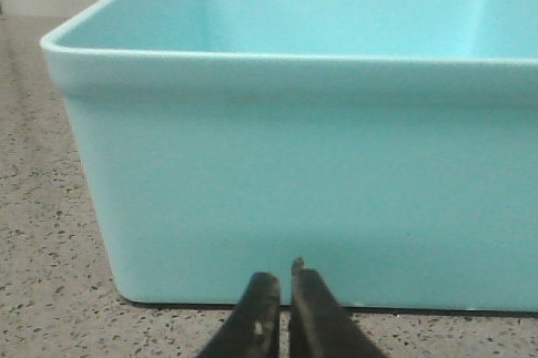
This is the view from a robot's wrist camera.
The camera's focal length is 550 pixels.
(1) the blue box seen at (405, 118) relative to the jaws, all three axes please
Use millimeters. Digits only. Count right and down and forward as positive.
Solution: +38, -32, +64
